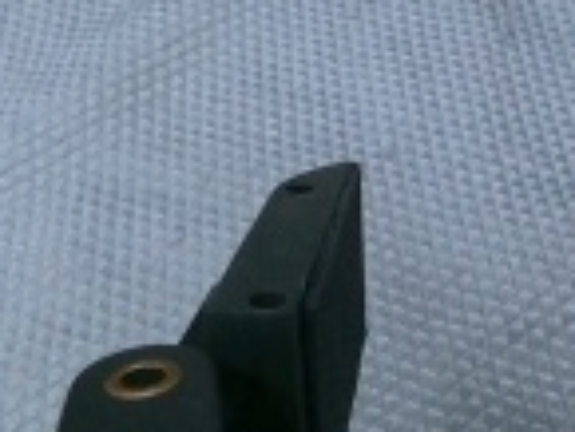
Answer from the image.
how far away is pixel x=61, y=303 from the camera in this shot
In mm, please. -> 158 mm or so.
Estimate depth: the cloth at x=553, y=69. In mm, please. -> Maybe 164 mm.
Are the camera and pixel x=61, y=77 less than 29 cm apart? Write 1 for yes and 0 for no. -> 1
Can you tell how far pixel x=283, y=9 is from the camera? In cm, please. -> It's roughly 18.4 cm from the lens.
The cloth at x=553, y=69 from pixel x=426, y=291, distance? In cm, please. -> The distance is about 5.4 cm.
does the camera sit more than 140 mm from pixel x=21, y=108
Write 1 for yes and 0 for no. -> 1
